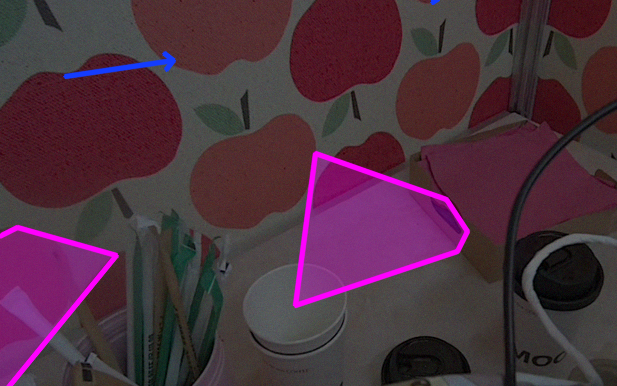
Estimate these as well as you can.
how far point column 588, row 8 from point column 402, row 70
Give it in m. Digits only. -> 0.316
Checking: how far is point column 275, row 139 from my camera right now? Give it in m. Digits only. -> 0.717
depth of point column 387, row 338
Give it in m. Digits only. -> 0.555
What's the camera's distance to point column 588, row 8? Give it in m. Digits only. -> 0.811
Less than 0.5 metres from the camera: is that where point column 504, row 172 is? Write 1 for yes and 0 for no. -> 0
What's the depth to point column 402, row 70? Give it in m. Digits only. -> 0.797
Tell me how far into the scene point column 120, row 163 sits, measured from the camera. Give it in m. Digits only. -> 0.615
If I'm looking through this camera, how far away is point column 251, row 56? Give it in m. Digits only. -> 0.658
